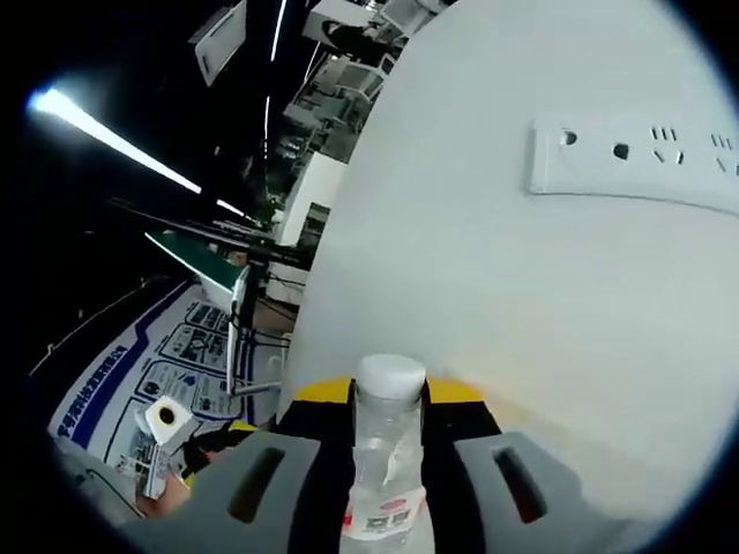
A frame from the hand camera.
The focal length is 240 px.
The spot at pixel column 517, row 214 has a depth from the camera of 0.127m.
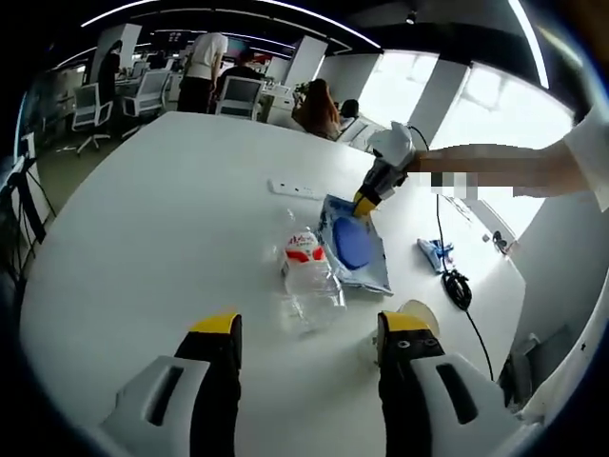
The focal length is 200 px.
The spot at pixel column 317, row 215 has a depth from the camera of 0.403m.
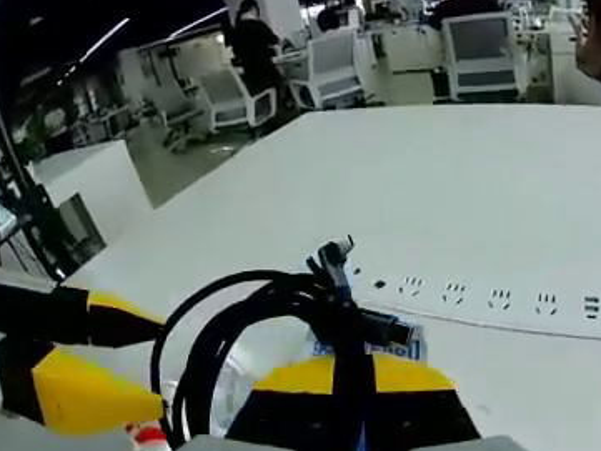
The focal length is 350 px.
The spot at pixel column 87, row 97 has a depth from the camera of 4.513m.
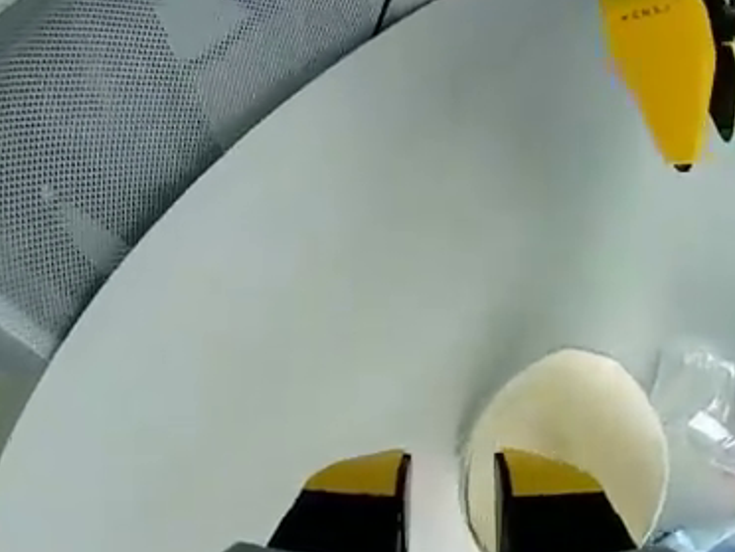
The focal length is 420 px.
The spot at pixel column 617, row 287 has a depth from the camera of 0.202m.
